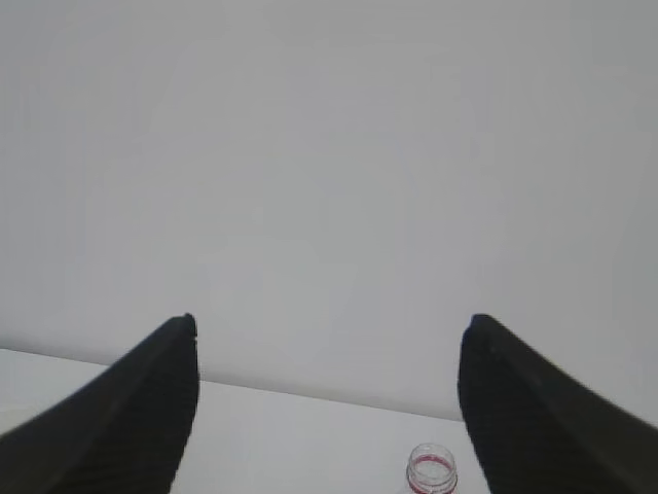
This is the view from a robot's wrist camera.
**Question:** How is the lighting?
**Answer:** Soft and even

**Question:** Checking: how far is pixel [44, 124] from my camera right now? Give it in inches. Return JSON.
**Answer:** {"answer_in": 25}

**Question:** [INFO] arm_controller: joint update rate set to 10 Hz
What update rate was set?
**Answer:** 10 Hz

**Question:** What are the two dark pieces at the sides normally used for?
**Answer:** Gripping objects

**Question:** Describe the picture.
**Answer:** Two black gripper fingers reach in over a white surface in front of a plain pale wall, with a small clear, round, ringed object near the bottom right.

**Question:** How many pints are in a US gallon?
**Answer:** 8 pints

